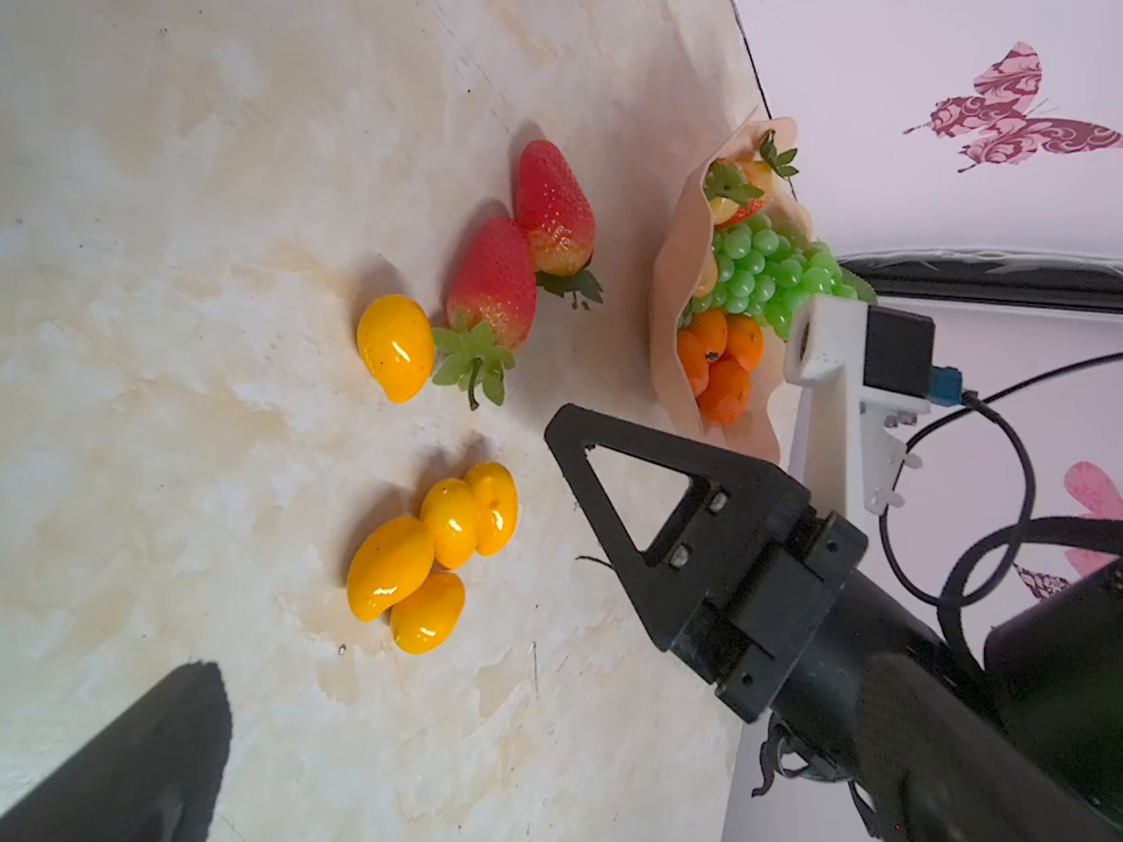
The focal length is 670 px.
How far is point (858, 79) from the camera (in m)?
0.658
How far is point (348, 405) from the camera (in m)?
0.244
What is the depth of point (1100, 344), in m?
0.812
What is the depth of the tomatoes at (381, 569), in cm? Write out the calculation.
True size ≈ 3.6 cm
Edge pixels: (347, 595), (431, 534)
Size in the image = √((431 − 347)² + (595 − 534)²) = 104 px
Depth = focal length × true size ÷ size in the image = 670 × 3.6 ÷ 104 = 23.2 cm
